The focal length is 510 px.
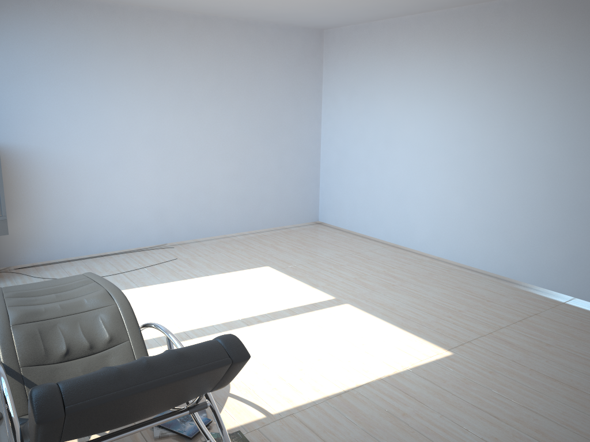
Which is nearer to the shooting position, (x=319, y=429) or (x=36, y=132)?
(x=319, y=429)

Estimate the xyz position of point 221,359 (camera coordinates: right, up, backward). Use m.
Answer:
(-0.27, -0.51, -1.87)

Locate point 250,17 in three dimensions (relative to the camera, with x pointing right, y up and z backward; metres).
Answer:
(-0.57, 2.63, -6.59)

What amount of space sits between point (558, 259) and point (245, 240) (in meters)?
3.87

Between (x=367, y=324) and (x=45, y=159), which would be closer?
(x=367, y=324)

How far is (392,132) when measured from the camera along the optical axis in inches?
264

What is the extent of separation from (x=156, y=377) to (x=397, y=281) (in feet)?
13.4

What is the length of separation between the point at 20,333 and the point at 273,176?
5.12 metres

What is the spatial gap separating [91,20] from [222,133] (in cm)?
204

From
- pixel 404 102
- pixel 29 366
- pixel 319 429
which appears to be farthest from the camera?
pixel 404 102

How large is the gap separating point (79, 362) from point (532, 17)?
501 centimetres

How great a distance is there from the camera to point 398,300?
16.3 ft

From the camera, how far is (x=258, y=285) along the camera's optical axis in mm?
5311

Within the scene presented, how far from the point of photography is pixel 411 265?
19.9 feet

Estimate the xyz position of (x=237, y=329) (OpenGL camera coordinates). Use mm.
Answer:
(-479, -907, -4266)

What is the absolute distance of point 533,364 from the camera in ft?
12.4

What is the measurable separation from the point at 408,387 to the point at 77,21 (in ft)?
16.6

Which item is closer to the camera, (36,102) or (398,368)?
(398,368)

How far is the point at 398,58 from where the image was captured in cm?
646

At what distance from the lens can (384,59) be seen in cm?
665

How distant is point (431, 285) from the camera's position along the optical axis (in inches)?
213

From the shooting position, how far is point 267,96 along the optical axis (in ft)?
23.6

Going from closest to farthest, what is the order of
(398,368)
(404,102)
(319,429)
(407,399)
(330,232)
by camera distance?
(319,429) → (407,399) → (398,368) → (404,102) → (330,232)
